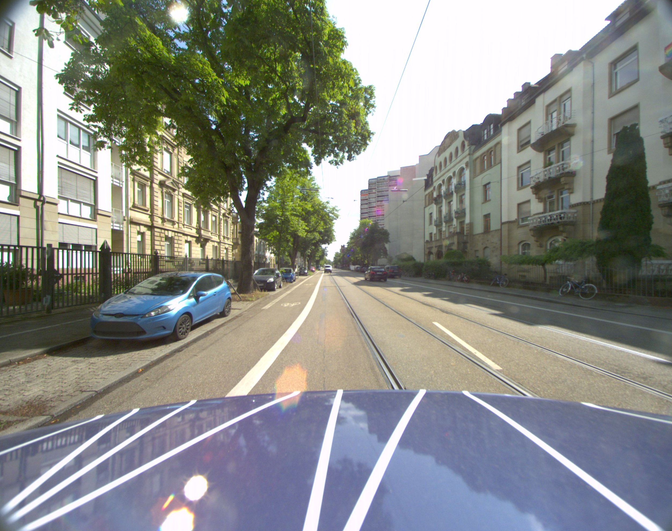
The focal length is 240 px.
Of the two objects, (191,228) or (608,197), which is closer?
(608,197)

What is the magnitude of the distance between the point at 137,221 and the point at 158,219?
7.87ft

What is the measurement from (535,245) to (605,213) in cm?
1107

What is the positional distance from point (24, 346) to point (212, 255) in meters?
26.9

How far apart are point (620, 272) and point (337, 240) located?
1856 inches

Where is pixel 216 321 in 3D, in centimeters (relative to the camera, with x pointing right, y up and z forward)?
(-383, -180, 793)

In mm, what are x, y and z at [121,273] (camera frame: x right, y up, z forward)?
(-8574, -310, 9940)

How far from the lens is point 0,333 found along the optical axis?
5860mm

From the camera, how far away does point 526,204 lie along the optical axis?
865 inches

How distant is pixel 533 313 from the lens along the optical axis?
8403mm

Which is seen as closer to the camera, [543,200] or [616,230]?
[616,230]

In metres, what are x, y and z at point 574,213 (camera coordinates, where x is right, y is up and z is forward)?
(16.93, 3.68, 16.98)

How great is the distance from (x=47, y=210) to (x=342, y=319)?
16124 mm

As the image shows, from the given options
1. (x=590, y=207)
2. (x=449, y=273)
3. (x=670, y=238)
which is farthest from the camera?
(x=449, y=273)

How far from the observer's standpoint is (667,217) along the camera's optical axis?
38.7 feet

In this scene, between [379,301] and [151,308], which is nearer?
[151,308]

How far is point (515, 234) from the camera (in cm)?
2303

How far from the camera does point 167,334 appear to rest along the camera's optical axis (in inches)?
199

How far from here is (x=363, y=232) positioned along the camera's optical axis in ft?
235

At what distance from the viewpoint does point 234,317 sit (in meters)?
8.46

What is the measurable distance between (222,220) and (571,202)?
35647 millimetres

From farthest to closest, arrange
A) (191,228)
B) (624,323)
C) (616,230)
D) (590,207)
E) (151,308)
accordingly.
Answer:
(191,228)
(590,207)
(616,230)
(624,323)
(151,308)

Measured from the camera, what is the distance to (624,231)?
9947 millimetres
